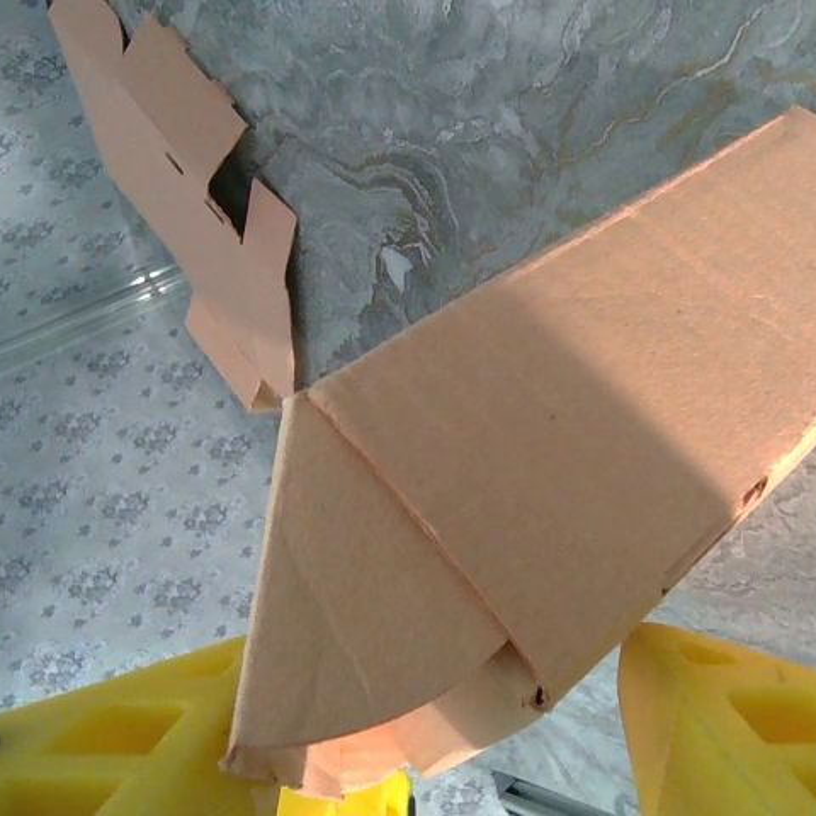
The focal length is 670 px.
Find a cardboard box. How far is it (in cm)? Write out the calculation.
Pixel: (504, 483)
Edge pixels: (420, 323), (678, 580)
Span in pixels = sqrt((678 - 420)**2 + (580 - 323)**2) = 364 px
Actual span ~ 4.4 cm
Depth = focal length * actual span / span in pixels = 670 * 4.4 / 364 = 8.1 cm
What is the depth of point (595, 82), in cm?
14.8
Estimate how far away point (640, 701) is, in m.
0.085
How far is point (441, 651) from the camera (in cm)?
7.0
